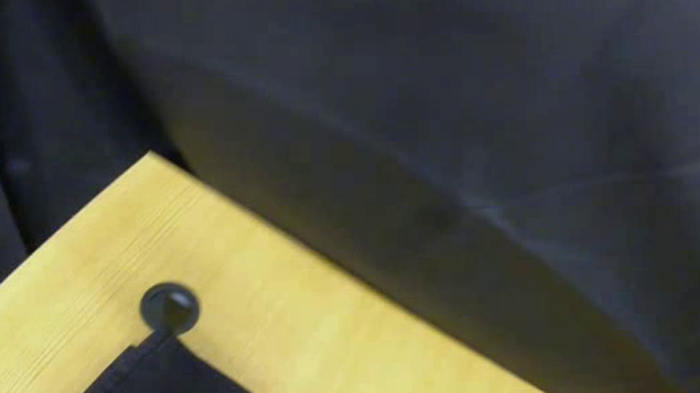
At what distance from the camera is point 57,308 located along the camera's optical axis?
0.272 m

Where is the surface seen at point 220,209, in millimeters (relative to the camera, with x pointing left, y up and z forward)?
(129, -13, 414)

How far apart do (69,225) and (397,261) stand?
30.7cm

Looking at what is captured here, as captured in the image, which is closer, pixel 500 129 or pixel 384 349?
pixel 500 129

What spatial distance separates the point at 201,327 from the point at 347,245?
15.9cm

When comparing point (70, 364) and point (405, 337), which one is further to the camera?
point (405, 337)

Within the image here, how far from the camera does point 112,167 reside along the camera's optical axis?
482 millimetres

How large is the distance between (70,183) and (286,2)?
429mm

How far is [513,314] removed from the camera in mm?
386

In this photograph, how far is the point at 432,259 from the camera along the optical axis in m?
0.382

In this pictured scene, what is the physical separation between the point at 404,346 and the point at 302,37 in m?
0.323

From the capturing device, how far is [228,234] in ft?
1.303

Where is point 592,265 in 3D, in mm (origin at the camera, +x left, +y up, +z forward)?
(-208, -56, 318)

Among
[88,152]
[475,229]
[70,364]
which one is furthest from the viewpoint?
[88,152]

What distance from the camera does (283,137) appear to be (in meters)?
0.352

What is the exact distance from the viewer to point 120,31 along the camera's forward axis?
0.317 meters

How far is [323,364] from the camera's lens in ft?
1.140

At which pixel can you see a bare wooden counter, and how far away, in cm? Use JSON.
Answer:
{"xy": [312, 319], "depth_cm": 37.4}
